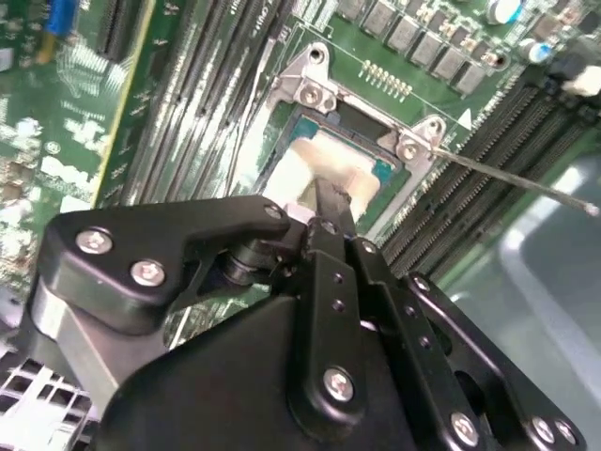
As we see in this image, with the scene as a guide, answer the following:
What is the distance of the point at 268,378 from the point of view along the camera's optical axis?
67 millimetres

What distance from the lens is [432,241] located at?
18.3 centimetres

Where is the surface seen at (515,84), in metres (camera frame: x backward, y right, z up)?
(-0.145, 0.085, 0.054)

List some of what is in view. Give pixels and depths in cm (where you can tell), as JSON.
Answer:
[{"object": "thin metal lever", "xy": [506, 179]}, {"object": "cpu", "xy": [303, 168], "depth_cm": 15.7}]

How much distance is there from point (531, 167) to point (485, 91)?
42 mm

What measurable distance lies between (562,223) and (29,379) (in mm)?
317

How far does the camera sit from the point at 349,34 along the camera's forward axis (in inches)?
5.40

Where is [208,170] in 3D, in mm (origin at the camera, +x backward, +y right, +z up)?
(-166, -41, 23)

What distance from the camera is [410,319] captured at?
0.308 ft

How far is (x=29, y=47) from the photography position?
0.124 meters

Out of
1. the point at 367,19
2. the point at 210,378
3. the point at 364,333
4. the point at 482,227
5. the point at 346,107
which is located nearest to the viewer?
the point at 210,378

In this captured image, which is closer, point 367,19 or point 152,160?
point 367,19

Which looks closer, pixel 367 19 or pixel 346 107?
pixel 367 19

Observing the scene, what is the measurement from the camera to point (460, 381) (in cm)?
10.4

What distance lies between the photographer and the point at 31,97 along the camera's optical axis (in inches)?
5.95

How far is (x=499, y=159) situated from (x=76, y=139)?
18.4 cm

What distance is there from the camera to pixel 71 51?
14.2cm

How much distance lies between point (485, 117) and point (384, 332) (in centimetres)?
10.7
